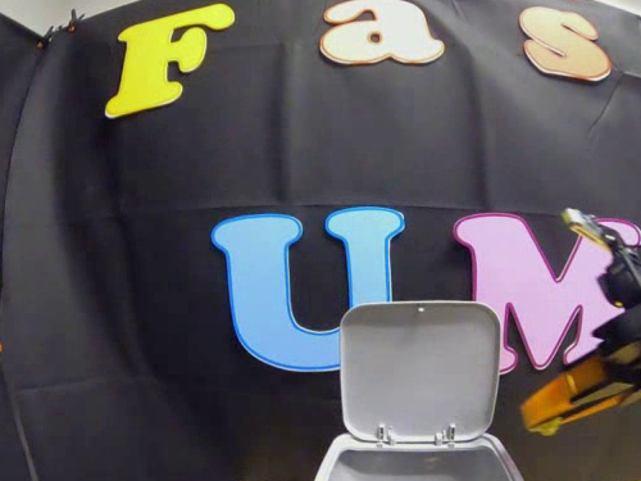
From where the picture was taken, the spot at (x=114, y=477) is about 66 centimetres away.
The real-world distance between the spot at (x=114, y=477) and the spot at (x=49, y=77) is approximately 107 centimetres.
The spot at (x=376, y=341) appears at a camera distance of 47 centimetres.
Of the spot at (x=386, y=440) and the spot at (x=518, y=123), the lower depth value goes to the spot at (x=386, y=440).
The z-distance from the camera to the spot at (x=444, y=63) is 72 centimetres.
